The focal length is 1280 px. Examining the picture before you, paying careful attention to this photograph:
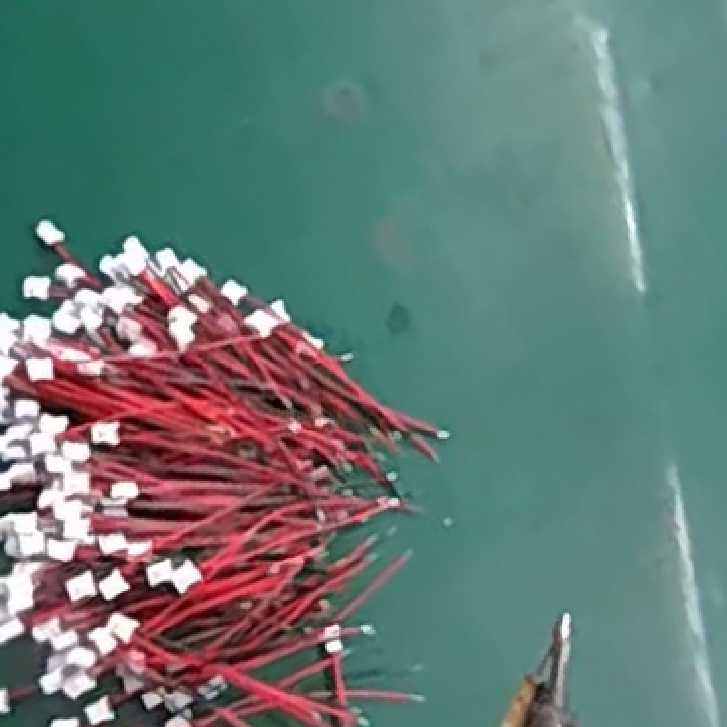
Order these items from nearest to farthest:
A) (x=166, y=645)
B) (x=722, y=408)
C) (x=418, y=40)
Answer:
(x=166, y=645) → (x=722, y=408) → (x=418, y=40)

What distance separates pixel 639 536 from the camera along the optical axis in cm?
37.2

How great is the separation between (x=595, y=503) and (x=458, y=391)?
0.053 meters

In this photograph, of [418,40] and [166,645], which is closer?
[166,645]

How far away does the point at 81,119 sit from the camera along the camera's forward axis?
0.414 m

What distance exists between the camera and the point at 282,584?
35.8cm

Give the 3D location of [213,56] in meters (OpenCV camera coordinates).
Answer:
(-0.050, -0.102, 0.425)

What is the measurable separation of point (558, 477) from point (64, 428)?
14.5 cm

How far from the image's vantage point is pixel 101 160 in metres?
0.409

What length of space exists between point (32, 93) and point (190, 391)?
4.73 inches

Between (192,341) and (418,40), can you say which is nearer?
(192,341)

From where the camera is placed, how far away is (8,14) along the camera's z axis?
42.6 centimetres

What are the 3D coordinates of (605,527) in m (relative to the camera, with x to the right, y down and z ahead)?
(0.071, 0.048, 0.373)

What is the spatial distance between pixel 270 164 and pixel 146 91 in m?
0.048

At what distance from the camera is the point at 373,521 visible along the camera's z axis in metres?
0.368

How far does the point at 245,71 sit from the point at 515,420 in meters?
0.147

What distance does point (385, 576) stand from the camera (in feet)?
1.184

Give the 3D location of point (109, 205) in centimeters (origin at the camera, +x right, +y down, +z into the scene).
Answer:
(-8.0, -4.9, 40.2)

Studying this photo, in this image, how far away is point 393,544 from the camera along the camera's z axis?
0.365 meters

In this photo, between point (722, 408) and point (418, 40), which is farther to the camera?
point (418, 40)

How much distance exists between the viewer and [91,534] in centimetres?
35.4

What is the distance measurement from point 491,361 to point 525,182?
63 millimetres

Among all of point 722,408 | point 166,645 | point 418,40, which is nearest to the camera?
point 166,645
